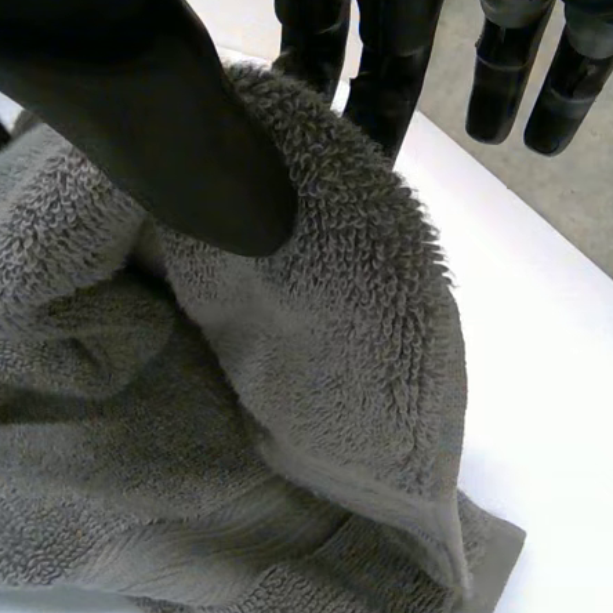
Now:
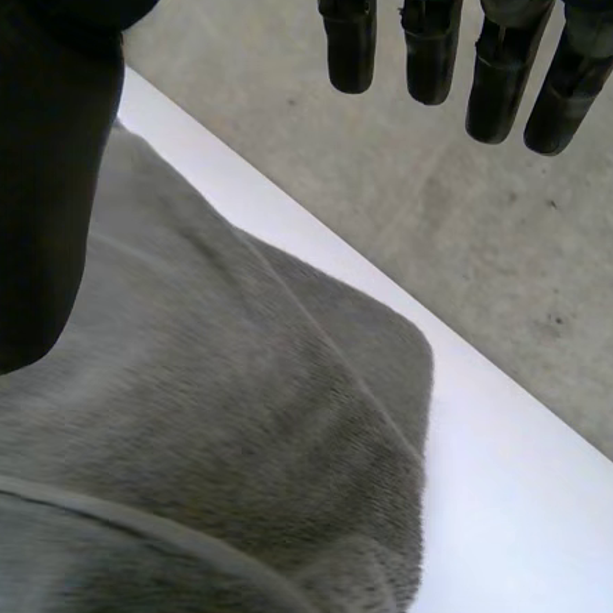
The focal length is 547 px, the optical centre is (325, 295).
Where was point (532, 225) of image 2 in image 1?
out of view
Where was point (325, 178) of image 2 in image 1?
[597, 215]
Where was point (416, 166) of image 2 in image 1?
out of view
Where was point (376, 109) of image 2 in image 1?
out of view
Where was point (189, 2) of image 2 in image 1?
[471, 42]
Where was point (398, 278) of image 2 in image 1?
out of view
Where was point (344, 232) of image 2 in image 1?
out of view
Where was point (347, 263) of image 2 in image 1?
out of view
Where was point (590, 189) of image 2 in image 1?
out of view
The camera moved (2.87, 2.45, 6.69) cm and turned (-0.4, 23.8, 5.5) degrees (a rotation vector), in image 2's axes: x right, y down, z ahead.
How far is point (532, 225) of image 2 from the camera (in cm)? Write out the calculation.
Same point in image 1: out of view, so can't triangulate
Depth ≈ 55.5 cm
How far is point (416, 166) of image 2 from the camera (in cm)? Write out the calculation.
Same point in image 1: out of view, so can't triangulate
Depth ≈ 61.8 cm
